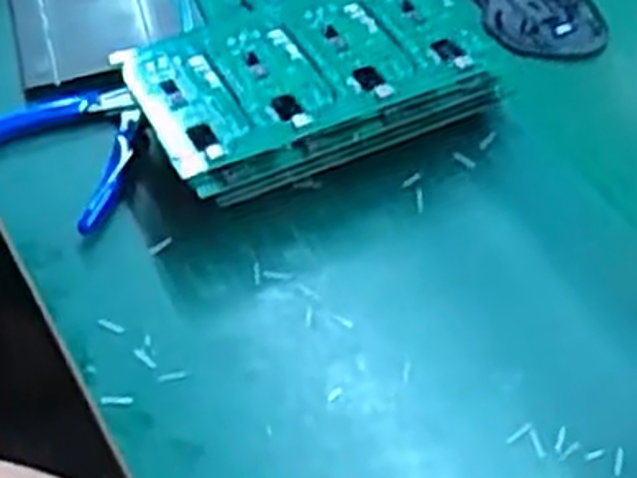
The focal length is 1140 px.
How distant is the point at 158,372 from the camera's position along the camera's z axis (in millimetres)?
558

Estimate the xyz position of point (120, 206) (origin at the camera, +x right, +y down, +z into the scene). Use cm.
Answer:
(-10.9, -1.8, 62.3)

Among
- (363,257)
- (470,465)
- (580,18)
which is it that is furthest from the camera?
(580,18)

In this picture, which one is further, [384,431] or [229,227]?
[229,227]

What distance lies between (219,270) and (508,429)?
171 millimetres

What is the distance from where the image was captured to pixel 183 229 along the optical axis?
24.38 inches

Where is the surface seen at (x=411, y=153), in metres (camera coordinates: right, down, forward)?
(0.051, -0.048, 0.643)

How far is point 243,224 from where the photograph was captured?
0.625 metres

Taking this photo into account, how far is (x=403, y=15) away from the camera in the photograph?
0.645 metres

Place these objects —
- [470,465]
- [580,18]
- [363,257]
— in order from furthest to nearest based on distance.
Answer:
[580,18] > [363,257] > [470,465]

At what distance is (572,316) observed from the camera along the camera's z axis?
23.03 inches

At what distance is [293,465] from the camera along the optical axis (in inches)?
20.69

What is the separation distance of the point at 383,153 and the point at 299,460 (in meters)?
0.191

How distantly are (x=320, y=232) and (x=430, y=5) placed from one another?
147 millimetres

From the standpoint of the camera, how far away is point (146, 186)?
0.636 meters

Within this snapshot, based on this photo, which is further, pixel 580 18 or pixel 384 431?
pixel 580 18

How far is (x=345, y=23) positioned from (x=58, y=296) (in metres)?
0.222

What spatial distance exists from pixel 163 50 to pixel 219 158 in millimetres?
91

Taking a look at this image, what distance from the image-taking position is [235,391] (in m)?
0.550

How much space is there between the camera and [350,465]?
20.84 inches

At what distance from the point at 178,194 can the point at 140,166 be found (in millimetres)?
31

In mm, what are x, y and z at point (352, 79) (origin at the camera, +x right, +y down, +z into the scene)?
(18, -85, 612)

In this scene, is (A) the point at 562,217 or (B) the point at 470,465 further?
(A) the point at 562,217
